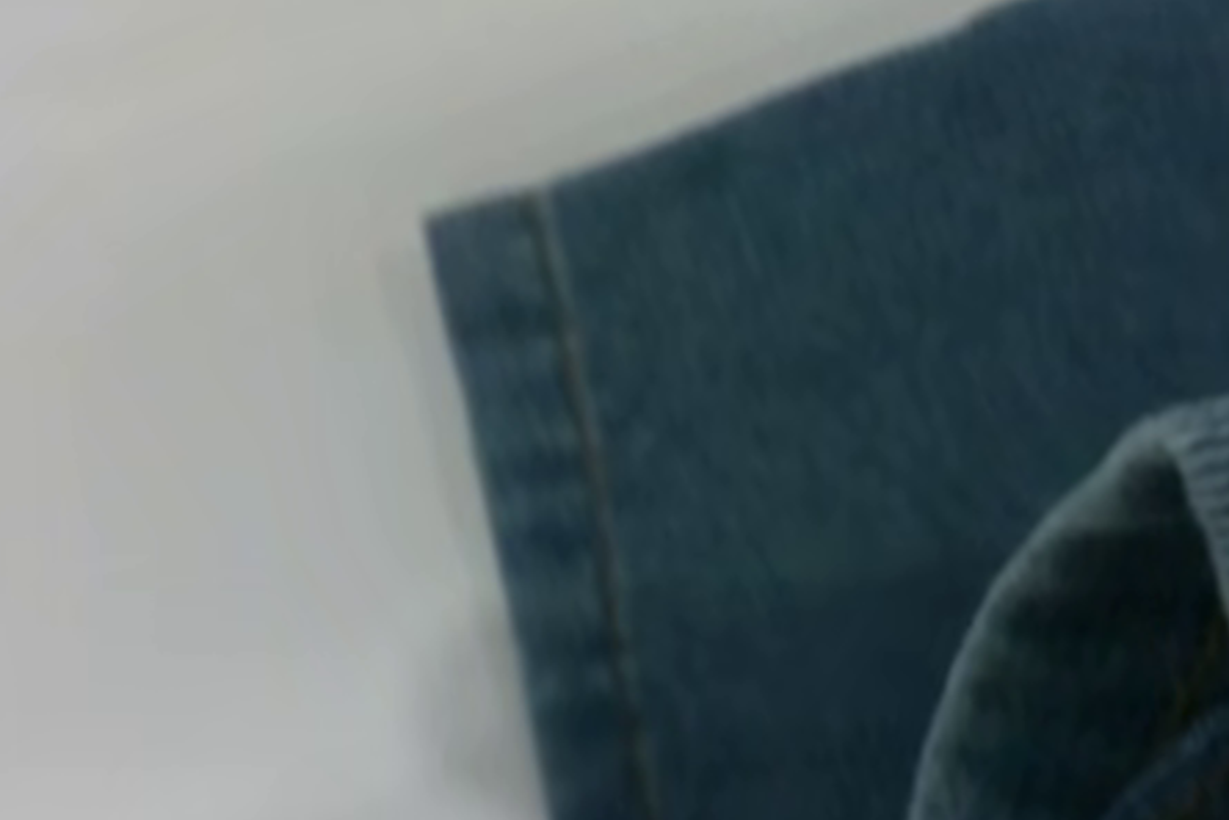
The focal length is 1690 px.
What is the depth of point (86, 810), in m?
0.235
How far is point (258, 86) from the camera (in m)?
0.259
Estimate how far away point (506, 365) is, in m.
0.251
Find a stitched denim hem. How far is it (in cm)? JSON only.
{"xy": [504, 299], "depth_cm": 25.3}
